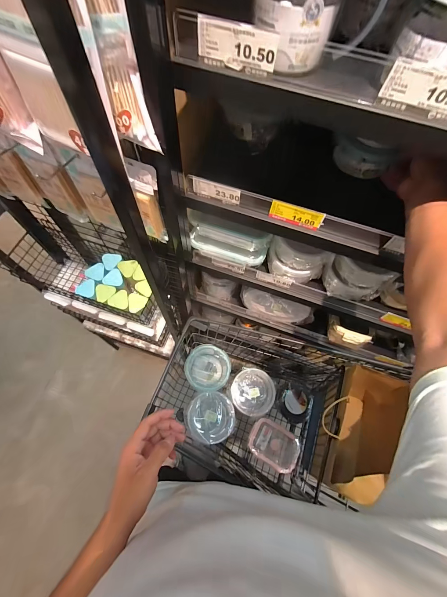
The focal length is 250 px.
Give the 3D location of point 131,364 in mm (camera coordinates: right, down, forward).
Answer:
(-522, 375, 1424)

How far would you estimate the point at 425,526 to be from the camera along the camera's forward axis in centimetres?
19.4

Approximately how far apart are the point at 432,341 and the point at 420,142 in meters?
0.360

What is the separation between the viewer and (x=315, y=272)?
24.20 inches

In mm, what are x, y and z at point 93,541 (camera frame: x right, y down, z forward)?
(-158, 296, 306)

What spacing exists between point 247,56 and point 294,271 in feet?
1.362

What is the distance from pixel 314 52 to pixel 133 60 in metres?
0.196

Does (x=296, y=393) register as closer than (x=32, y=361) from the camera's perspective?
Yes

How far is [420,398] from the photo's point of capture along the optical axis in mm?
248

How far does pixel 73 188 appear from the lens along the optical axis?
0.468 m

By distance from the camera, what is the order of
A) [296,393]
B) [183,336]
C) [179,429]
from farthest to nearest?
[296,393] → [183,336] → [179,429]

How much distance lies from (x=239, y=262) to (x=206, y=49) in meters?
0.393

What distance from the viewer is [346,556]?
19.3cm

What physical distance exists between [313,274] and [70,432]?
54.91 inches

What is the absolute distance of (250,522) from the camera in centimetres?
26.5

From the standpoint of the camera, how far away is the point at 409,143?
1.435ft

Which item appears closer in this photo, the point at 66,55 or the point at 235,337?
the point at 66,55

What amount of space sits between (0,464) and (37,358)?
0.515m

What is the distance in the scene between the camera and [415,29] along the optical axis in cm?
24.9

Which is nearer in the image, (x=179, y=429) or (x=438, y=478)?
(x=438, y=478)

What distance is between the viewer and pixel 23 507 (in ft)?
3.670

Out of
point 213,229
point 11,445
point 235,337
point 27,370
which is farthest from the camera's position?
point 27,370

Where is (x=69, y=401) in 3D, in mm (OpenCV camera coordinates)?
(-806, 540, 1316)
